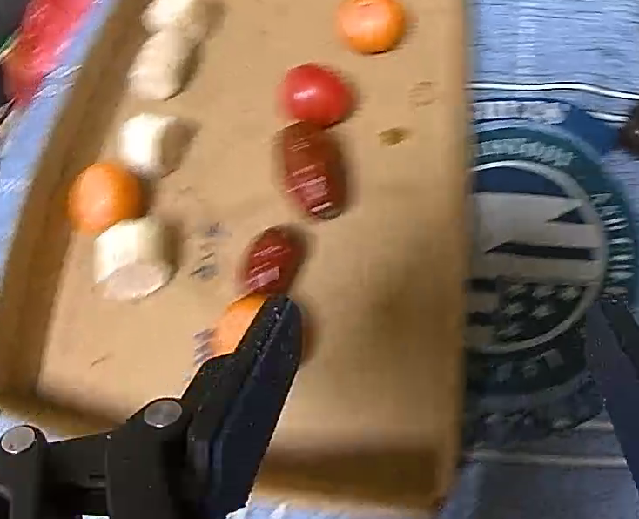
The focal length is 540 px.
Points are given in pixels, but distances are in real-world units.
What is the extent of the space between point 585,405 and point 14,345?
0.828ft

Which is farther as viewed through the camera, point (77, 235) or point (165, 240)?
point (77, 235)

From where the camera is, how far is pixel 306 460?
20.0cm

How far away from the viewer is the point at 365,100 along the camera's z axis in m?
0.25

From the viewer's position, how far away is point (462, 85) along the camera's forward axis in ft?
0.69

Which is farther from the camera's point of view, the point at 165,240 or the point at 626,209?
the point at 165,240

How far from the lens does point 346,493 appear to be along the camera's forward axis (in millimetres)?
173

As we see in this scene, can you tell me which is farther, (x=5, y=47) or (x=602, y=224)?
(x=5, y=47)

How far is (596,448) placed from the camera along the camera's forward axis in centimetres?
17.4

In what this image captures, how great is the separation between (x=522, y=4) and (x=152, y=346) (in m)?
0.26

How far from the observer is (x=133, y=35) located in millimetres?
301

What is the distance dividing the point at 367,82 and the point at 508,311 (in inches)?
5.20

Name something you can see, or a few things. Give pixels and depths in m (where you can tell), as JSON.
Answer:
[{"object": "orange", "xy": [238, 318]}, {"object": "cardboard tray", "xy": [411, 238], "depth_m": 0.221}, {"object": "tomato", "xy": [317, 94], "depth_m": 0.231}]

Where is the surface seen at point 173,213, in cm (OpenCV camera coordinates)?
(-7.1, -2.0, 25.3)

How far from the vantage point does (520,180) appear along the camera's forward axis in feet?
0.72

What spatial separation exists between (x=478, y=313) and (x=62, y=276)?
0.673 ft

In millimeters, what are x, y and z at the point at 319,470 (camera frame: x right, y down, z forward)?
(-4, 82, 198)

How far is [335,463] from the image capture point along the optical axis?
0.20m
